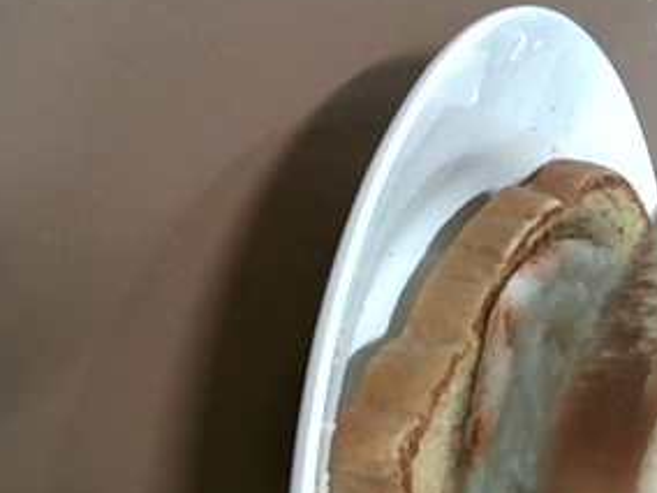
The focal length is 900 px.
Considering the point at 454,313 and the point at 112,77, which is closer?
the point at 112,77

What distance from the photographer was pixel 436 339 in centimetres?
18.7

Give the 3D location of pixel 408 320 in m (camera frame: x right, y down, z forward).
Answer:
(0.017, 0.016, 0.194)

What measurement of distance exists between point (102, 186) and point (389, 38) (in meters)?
0.096

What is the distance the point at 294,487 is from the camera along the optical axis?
0.132m

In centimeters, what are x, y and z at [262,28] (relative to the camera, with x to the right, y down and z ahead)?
(-1.3, -4.2, 17.5)

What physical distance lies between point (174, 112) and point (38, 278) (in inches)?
1.55

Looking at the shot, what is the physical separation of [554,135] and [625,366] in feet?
0.302

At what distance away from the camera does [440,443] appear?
0.173m

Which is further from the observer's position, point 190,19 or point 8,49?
point 190,19

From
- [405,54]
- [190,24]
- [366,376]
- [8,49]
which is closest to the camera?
[8,49]

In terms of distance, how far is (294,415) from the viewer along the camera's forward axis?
18.3cm

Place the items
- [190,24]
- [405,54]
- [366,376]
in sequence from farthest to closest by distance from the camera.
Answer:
[405,54], [366,376], [190,24]

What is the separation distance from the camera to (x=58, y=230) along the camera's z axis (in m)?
0.135

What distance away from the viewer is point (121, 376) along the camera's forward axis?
0.145m

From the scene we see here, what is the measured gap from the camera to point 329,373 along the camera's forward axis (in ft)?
0.455

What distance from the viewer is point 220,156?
164 millimetres

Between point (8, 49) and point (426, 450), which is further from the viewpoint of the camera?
point (426, 450)

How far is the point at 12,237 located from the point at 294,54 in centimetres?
7.6

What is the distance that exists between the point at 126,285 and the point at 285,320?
1.67 inches

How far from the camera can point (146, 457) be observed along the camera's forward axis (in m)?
0.149

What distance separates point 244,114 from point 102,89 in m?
0.034

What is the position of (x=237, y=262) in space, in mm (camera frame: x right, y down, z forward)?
(-17, 3, 168)
